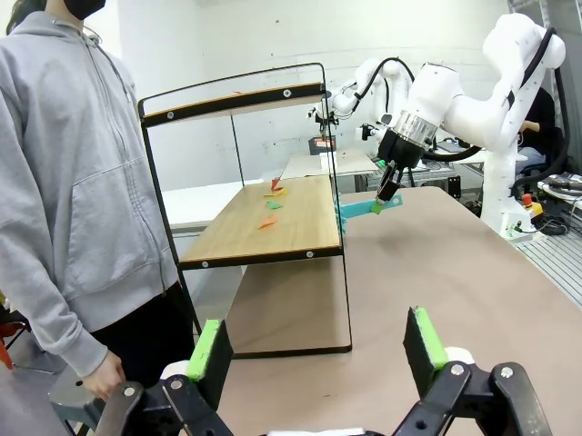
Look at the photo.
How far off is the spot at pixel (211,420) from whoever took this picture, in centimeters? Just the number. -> 8
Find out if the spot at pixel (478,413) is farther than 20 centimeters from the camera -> no
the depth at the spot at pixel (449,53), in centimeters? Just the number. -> 321
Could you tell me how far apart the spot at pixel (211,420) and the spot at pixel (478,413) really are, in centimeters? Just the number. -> 8
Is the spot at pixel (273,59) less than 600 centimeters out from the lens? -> yes
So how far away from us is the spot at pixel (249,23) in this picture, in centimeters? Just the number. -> 320
